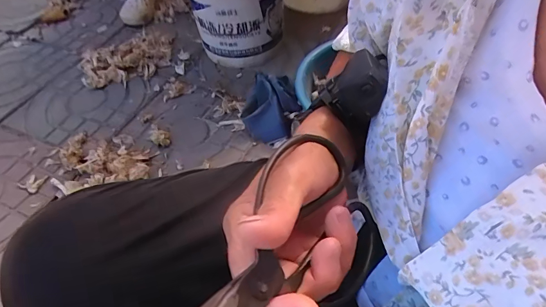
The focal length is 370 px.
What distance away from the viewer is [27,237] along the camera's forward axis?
0.24 meters

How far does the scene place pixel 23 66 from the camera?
0.94m

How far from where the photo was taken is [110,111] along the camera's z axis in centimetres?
84.7

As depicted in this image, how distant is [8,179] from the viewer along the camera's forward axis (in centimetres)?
76.0

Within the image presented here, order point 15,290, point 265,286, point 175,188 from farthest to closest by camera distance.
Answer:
1. point 175,188
2. point 15,290
3. point 265,286

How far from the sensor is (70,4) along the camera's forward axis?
1054 mm

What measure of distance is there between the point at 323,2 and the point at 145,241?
949 millimetres

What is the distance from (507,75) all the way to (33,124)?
3.071ft

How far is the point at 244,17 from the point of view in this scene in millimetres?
836

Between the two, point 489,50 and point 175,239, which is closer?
point 489,50

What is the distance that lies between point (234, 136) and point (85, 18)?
60.1cm

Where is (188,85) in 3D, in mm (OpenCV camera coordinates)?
(-203, -163, 888)

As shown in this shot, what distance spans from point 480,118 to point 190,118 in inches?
28.45

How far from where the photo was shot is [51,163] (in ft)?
2.54

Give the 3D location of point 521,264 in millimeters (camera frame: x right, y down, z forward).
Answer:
(114, 51, 165)

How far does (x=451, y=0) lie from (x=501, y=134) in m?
0.08

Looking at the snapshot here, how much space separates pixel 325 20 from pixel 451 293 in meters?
1.00

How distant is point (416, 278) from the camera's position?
0.21 metres

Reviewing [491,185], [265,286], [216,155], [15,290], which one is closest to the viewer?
[265,286]

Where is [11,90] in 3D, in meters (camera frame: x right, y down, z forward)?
(-0.654, -0.157, 0.938)

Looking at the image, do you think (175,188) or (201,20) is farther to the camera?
(201,20)

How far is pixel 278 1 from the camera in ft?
2.85

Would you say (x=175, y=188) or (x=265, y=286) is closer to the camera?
(x=265, y=286)
